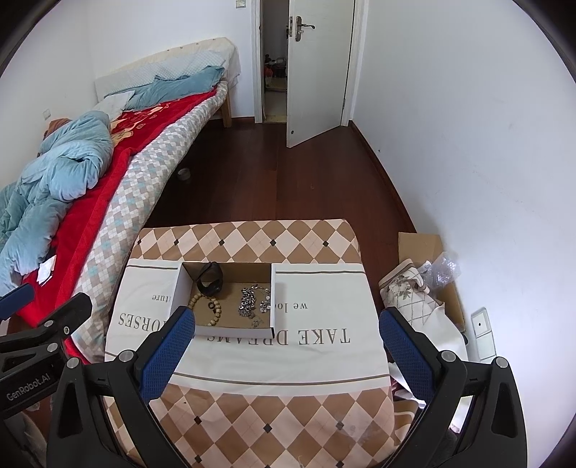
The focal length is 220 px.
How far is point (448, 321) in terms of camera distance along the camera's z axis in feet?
2.072

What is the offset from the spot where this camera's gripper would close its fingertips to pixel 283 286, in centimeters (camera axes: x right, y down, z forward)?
(-0.8, 4.8, 31.4)

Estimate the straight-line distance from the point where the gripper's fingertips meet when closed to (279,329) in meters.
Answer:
0.286

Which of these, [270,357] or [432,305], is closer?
[270,357]

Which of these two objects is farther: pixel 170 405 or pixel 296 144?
pixel 296 144

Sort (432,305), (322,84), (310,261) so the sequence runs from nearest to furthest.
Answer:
(310,261) → (432,305) → (322,84)

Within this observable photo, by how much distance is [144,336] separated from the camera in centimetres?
35.9

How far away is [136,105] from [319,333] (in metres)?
2.073

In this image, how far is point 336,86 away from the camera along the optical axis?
155.5 cm

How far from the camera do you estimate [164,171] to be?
2.454 feet

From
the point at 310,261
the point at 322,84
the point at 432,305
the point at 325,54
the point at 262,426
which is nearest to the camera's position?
the point at 262,426

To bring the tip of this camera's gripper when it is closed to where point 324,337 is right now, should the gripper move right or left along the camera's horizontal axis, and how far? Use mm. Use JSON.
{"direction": "right", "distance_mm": 69}

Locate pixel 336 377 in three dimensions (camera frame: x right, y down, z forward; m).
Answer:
(0.088, 0.233, 0.334)

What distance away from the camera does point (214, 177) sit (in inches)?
55.25

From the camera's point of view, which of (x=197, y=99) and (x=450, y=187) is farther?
(x=197, y=99)

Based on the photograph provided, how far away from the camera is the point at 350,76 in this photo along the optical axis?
1.546m

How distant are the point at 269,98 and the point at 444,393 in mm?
3282

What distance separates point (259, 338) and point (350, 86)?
2.178 meters

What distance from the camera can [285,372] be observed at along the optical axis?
34.0 centimetres

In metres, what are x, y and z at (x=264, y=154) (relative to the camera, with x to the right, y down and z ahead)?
(-0.168, -0.684, 1.590)

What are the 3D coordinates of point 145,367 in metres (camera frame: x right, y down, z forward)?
(-0.053, 0.046, 0.061)

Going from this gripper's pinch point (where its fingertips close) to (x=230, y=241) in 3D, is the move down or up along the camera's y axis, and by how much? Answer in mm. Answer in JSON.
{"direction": "up", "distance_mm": 43}

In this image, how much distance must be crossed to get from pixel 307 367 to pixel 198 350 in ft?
0.656

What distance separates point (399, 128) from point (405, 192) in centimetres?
40.8

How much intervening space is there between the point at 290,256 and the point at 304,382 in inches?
10.45

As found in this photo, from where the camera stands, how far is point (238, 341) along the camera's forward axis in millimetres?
372

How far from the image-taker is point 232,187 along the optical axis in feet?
4.396
